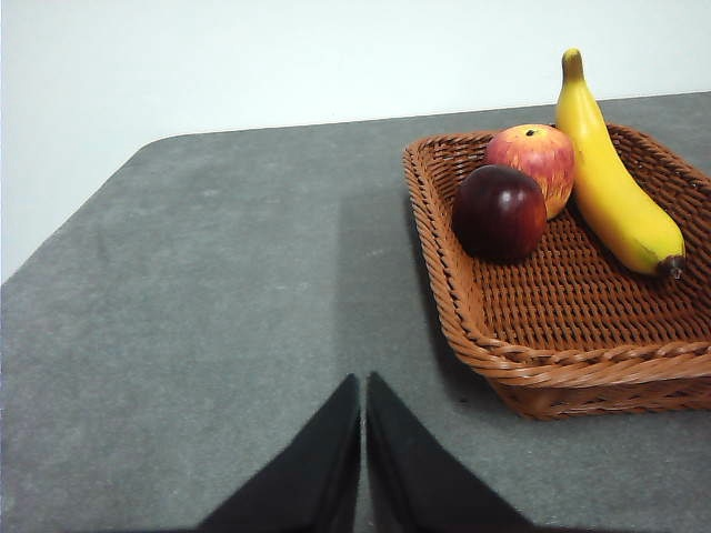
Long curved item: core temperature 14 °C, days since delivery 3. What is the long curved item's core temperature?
Its core temperature is 14 °C.
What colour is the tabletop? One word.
Grey
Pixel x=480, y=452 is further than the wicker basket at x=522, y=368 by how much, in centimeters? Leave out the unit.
3.7
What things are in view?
A woven basket holding a banana and two round reddish fruits sits on a grey surface.
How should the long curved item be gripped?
Gently, around its middle
